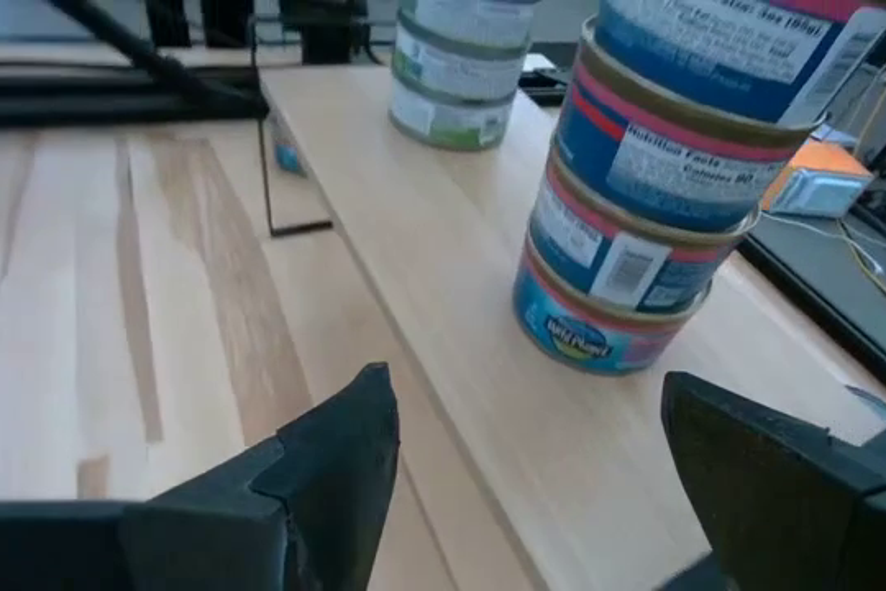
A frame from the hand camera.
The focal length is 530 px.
The distance from the gripper fingertips to the small round tin at pixel (596, 339) is what? Use meters.
0.117 metres
The distance from the gripper fingertips to the green-labelled tin at pixel (465, 73) is what? Use meters.
0.256 metres
